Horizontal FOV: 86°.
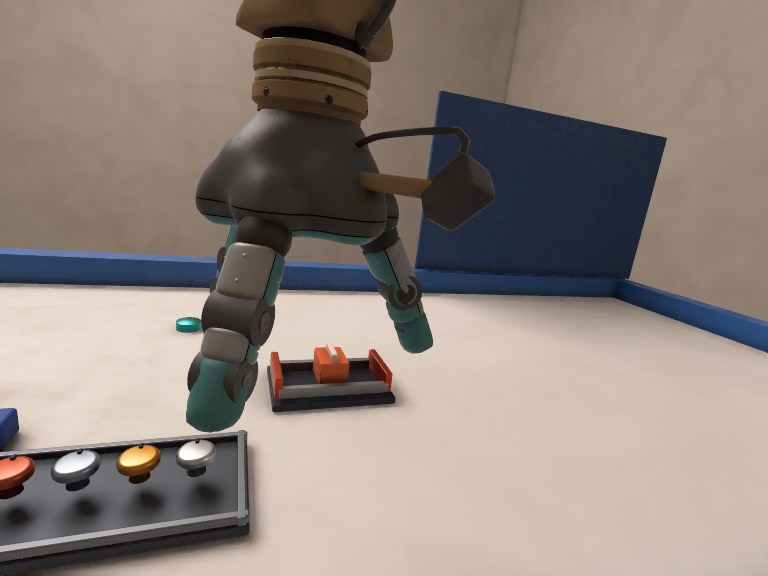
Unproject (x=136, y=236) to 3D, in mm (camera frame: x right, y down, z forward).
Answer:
(-2567, -534, 4294)

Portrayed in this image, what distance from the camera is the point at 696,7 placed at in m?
3.034

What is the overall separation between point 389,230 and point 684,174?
145.94 inches

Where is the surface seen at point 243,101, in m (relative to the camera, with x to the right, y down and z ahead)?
(-1.449, -1.923, 4.268)

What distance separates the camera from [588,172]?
1.253 metres

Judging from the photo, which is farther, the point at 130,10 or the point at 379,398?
the point at 130,10

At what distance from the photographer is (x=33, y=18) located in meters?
3.587

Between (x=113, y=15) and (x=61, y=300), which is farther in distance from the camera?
(x=113, y=15)

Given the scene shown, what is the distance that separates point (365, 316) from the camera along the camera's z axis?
893 mm

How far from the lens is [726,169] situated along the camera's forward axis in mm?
2819

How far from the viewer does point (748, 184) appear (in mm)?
2695

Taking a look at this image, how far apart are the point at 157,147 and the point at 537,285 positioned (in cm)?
420.5

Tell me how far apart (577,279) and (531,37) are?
15.102 ft

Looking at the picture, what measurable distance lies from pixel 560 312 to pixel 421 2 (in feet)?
15.431

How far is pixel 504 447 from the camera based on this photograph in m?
0.488

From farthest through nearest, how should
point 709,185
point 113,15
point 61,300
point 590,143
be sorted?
point 113,15 > point 709,185 > point 590,143 > point 61,300

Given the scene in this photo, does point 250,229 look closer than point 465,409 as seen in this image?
Yes

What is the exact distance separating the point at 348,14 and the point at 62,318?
2.473 ft

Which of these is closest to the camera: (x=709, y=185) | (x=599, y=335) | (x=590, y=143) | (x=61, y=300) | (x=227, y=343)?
(x=227, y=343)

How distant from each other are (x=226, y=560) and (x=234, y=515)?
3.0 centimetres

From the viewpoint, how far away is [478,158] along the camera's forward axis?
1125 millimetres

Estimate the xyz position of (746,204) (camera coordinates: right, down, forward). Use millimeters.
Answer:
(2367, -545, 2703)

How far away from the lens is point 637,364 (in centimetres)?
80.3
